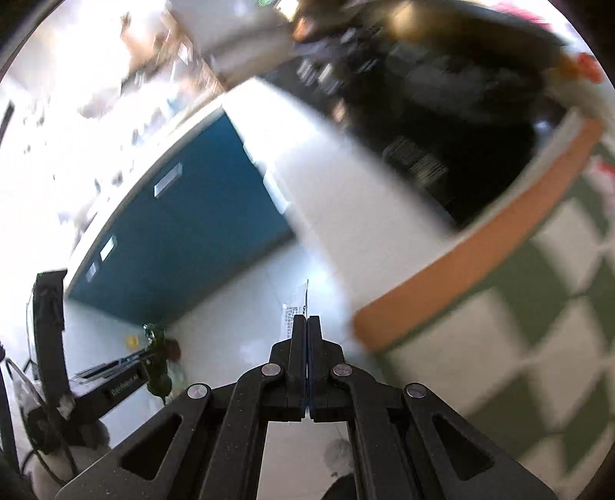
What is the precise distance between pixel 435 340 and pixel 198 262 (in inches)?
41.58

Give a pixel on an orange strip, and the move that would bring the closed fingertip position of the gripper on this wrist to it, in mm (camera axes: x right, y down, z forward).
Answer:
(481,246), offset (129, -47, 13)

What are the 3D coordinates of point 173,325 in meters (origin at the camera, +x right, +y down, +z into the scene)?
(-0.810, 0.397, 1.264)

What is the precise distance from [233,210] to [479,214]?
85.7cm

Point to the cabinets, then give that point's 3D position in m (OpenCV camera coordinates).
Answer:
(185, 239), at (-0.492, -0.089, 0.880)

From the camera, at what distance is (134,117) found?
0.523 m

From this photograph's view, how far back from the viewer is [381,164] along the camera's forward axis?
0.216m

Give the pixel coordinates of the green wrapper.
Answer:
(158,346)

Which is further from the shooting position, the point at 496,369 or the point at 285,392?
the point at 496,369

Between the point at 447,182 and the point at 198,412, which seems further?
the point at 447,182

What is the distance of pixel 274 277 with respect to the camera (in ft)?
3.693

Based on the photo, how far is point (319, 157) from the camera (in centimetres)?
25.7

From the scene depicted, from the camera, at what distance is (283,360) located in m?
0.089

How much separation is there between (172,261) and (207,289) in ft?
0.996

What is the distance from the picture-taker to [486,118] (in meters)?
0.169

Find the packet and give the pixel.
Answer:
(298, 304)

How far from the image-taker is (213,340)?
110.6 cm

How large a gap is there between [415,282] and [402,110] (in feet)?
0.738

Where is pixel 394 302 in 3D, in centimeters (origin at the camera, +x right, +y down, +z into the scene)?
(6.2, 2.9, 15.7)

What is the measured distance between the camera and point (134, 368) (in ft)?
0.586

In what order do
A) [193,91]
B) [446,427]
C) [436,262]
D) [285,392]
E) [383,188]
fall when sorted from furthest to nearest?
[193,91] → [383,188] → [436,262] → [285,392] → [446,427]
